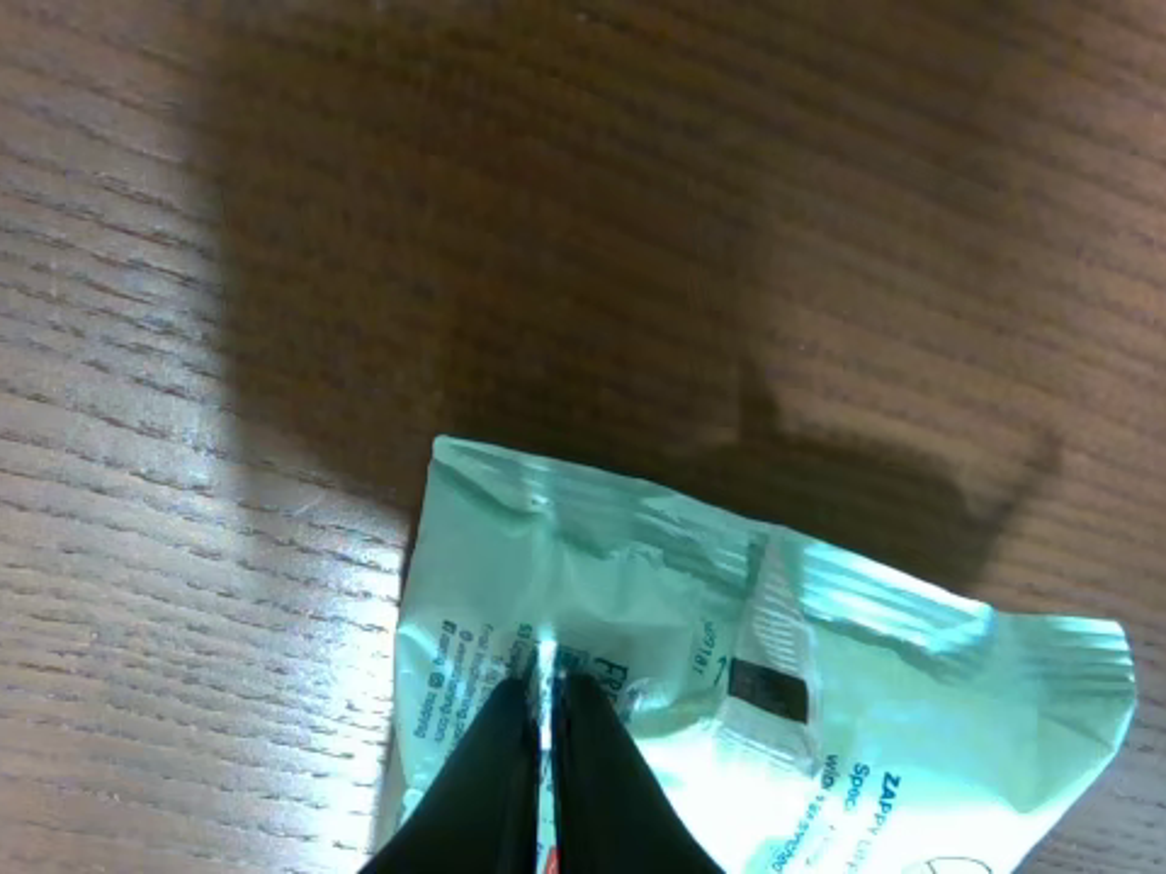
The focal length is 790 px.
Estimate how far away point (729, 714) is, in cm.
8.8
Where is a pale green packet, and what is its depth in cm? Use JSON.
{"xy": [880, 724], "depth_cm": 9.1}
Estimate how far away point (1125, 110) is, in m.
0.09
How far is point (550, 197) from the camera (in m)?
0.08
